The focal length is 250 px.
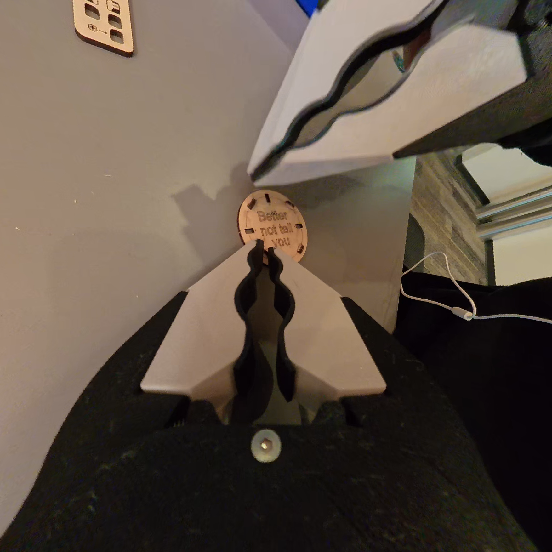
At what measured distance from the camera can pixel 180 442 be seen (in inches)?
1.98

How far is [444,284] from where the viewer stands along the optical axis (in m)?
0.253

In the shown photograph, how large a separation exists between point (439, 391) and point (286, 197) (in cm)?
14.7

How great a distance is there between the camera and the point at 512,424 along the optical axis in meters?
0.141

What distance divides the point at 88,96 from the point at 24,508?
154 mm

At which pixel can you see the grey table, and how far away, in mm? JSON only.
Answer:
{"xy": [66, 183], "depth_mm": 106}

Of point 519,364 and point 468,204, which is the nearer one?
point 519,364

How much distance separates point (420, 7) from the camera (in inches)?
3.16

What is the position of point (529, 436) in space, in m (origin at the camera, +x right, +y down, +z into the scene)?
(0.131, 0.083, 0.135)

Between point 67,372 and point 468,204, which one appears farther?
point 468,204

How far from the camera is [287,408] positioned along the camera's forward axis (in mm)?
146

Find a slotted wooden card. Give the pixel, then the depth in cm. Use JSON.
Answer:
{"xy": [101, 10], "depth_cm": 12.7}

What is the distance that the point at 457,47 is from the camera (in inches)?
3.19

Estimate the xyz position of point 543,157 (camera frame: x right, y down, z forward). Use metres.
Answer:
(0.208, -0.092, 0.202)

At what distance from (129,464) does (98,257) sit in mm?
89

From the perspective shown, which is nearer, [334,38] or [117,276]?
[334,38]

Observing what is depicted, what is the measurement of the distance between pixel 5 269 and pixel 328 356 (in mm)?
118

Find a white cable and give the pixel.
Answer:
(464, 314)

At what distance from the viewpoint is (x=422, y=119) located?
3.59 inches

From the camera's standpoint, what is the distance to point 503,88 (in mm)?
82

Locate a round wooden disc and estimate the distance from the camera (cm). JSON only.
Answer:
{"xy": [274, 221], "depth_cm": 16.6}
